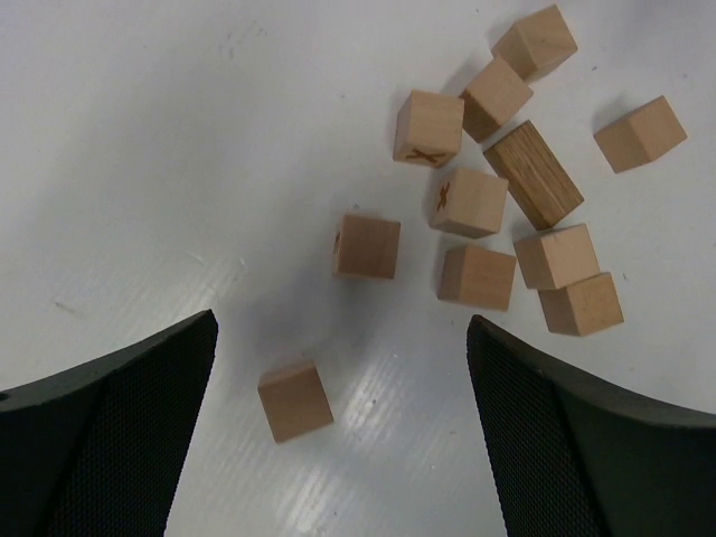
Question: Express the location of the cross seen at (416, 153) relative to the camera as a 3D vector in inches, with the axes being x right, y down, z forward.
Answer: (1.3, -2.5, 9.5)

